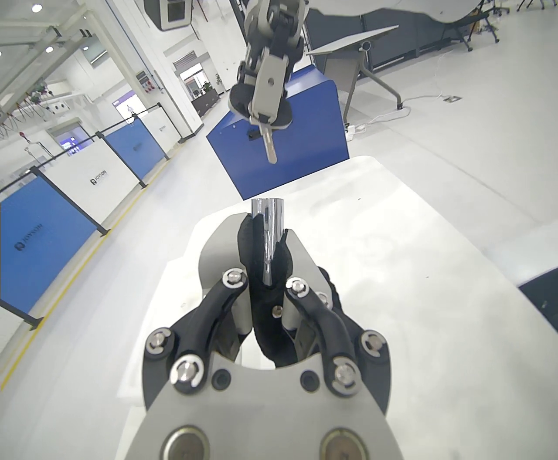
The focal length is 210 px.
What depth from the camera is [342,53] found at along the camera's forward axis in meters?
2.019

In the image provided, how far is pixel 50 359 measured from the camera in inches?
60.08

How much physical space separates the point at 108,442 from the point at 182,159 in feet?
14.893

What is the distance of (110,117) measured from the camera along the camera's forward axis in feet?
15.417

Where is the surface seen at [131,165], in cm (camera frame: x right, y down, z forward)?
(-266.1, -135.4, 399.2)

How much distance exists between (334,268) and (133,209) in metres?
3.865

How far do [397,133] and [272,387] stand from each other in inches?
91.13

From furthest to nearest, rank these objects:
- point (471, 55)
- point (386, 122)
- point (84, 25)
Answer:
point (84, 25) → point (471, 55) → point (386, 122)

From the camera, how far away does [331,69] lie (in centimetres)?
238.9

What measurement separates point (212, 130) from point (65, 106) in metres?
5.836

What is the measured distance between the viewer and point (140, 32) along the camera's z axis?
4.118m

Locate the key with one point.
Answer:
(270, 145)

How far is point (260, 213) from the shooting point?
11.9 cm

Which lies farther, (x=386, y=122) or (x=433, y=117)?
(x=386, y=122)

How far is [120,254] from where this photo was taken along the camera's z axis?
93.28 inches

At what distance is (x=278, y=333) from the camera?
0.109m

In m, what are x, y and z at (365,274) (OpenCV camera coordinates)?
(0.161, 0.065, 0.339)

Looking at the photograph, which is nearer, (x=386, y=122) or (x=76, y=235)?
(x=386, y=122)
